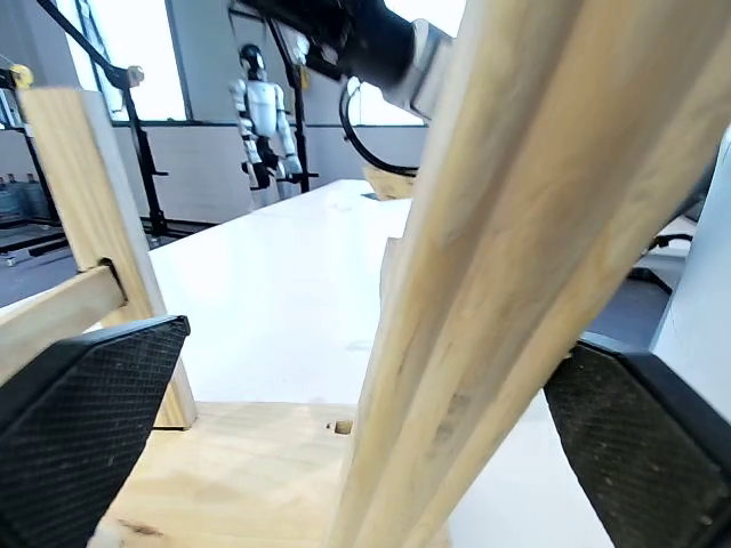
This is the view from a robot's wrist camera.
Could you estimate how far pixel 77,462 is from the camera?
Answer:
about 6.0 centimeters
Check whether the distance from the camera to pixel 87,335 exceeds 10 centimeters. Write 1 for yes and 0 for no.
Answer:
0
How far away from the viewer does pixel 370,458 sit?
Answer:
about 8.7 centimeters
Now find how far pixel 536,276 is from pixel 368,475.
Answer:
about 6.6 centimeters
